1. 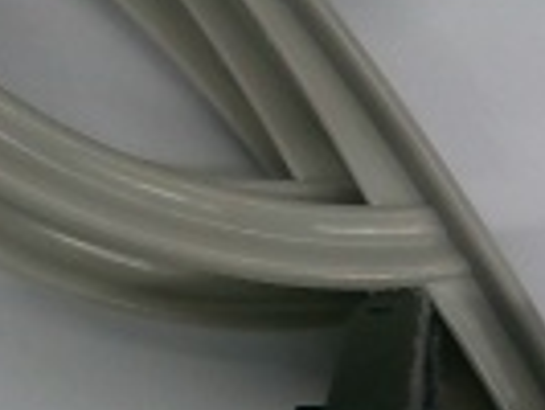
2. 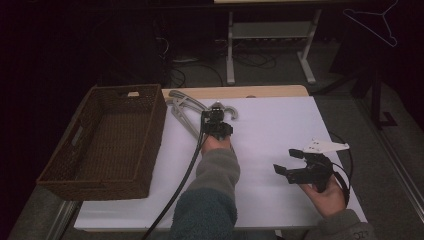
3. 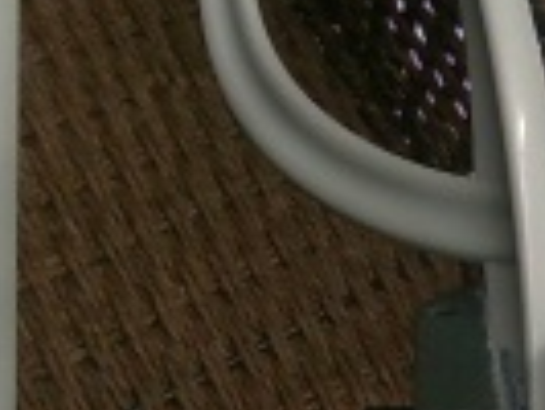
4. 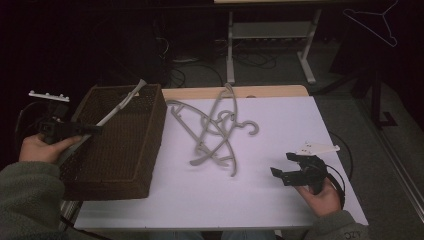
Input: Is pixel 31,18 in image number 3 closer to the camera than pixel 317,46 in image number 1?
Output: No.
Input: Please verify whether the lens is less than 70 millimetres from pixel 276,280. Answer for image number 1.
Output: No.
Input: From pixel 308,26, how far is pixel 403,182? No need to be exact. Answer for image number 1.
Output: 22 millimetres.
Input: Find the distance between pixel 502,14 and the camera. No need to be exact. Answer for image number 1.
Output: 154 millimetres.
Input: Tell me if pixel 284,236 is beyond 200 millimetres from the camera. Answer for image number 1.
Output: No.
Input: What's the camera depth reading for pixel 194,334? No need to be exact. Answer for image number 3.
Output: 291 millimetres.
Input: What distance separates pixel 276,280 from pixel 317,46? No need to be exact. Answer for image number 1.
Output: 29 millimetres.
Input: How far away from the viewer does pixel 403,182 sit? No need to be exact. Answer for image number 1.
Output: 108 millimetres.
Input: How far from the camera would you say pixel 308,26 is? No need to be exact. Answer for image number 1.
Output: 110 millimetres.
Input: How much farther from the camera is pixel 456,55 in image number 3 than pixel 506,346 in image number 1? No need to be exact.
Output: 177 millimetres.
